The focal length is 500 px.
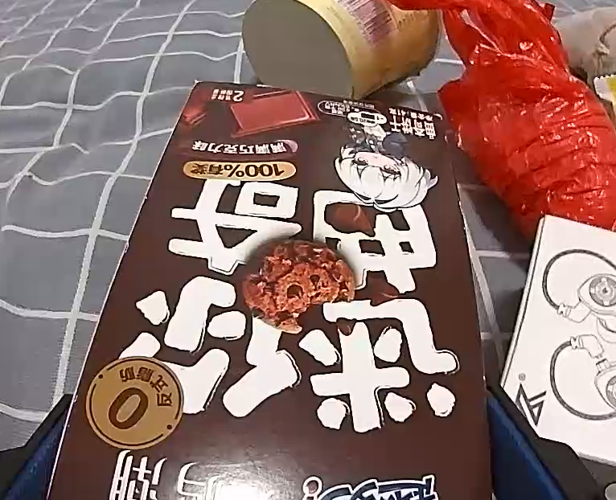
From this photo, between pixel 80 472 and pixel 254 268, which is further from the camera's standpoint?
pixel 254 268

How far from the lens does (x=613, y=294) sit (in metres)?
0.12

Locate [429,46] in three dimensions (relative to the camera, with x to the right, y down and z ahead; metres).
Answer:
(0.060, -0.099, 0.223)

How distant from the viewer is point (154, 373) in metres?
0.10

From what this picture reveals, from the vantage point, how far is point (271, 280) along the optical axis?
0.11 metres

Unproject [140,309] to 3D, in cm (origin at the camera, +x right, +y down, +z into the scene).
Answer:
(-3.7, 1.3, 10.5)

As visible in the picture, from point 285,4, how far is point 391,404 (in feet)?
0.55

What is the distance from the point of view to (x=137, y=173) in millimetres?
202

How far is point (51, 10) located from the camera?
1.182 ft

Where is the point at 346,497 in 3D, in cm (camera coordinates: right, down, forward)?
(0.8, 4.6, 8.4)

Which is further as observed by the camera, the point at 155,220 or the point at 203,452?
the point at 155,220

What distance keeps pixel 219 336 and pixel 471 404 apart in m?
0.06

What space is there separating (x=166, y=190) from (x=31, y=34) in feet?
1.00

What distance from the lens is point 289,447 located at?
3.50 inches

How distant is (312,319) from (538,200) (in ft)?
0.35

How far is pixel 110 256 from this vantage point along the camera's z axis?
0.17 meters

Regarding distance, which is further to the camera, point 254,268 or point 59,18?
point 59,18

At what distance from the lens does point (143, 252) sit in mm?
115

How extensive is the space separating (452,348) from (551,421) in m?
0.03

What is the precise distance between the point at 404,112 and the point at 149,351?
0.12 metres

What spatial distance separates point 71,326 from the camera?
0.15 m

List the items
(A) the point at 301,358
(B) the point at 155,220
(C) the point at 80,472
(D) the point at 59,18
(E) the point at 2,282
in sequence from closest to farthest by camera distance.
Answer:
(C) the point at 80,472
(A) the point at 301,358
(B) the point at 155,220
(E) the point at 2,282
(D) the point at 59,18

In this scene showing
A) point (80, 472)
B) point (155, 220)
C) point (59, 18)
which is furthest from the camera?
point (59, 18)
